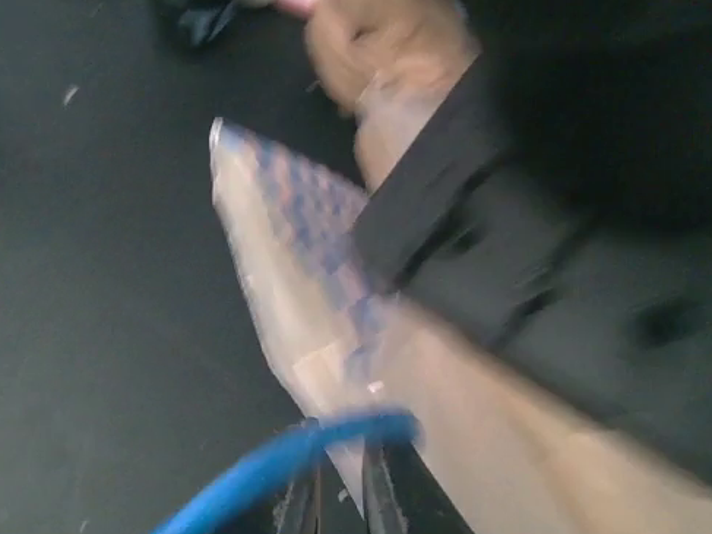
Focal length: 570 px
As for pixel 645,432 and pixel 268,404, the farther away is pixel 268,404.
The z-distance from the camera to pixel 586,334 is 75mm.
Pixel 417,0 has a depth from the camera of 438mm.
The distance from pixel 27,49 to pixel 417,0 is 318mm.
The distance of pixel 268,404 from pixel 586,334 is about 343mm.
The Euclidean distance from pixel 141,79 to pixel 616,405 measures 477mm.
